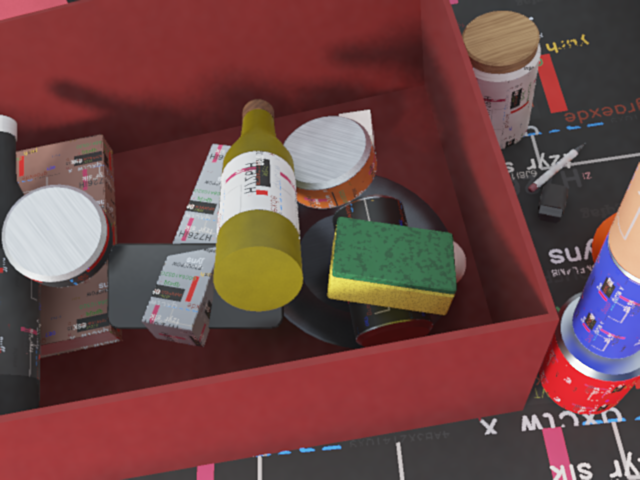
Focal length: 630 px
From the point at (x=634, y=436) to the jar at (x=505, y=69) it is 0.345 metres.
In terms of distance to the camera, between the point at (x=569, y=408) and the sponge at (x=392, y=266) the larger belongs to the point at (x=569, y=408).
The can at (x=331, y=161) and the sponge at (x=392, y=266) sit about 0.131 metres from each other.
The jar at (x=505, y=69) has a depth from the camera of 0.593 metres.
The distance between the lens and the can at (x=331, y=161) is 0.543 metres.
